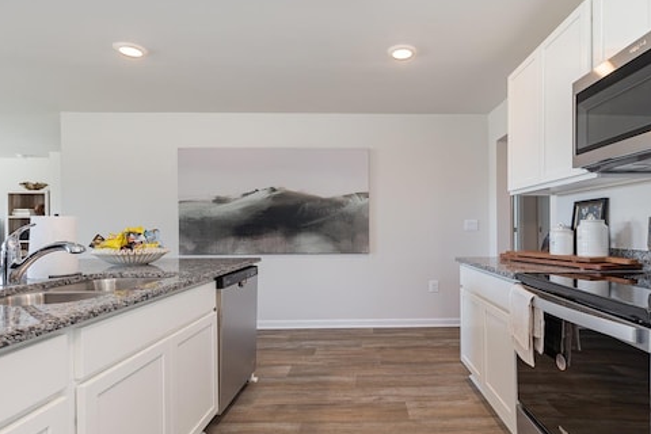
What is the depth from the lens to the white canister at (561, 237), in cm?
212.7
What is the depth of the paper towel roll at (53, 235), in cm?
161.8
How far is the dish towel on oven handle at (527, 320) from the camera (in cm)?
148.6
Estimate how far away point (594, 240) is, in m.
1.909
